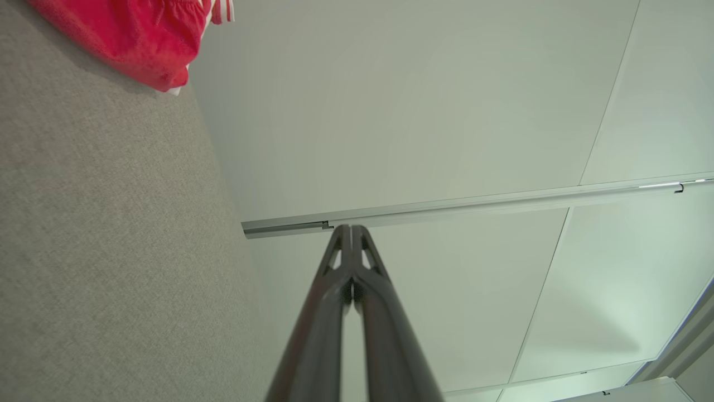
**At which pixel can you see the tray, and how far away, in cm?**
Not in this picture

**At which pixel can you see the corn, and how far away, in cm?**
Not visible

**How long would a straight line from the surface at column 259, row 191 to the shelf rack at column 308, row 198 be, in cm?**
No shelf rack in view

